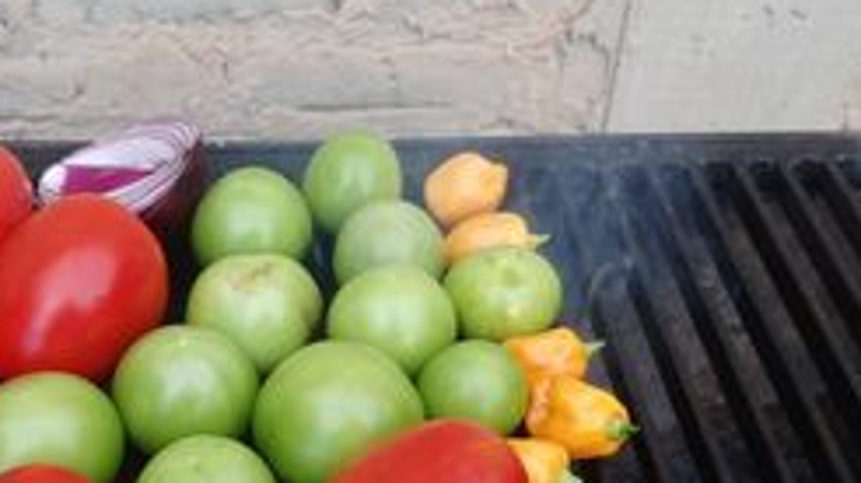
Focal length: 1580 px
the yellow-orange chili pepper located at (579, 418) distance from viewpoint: 51 cm
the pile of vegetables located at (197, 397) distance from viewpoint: 50 cm
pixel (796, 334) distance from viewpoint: 58 cm
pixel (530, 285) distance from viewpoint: 54 cm
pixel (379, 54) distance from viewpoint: 77 cm
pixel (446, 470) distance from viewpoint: 46 cm
